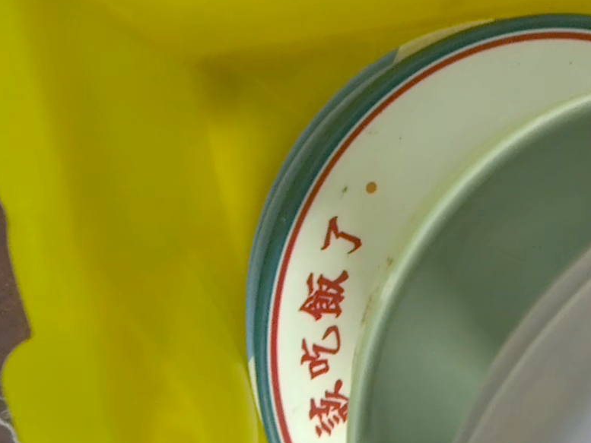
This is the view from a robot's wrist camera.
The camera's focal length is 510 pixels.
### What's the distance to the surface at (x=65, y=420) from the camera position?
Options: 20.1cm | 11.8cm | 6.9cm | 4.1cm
11.8cm

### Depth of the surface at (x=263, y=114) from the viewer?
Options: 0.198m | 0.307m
0.198m

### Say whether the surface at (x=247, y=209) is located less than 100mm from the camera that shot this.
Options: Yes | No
No

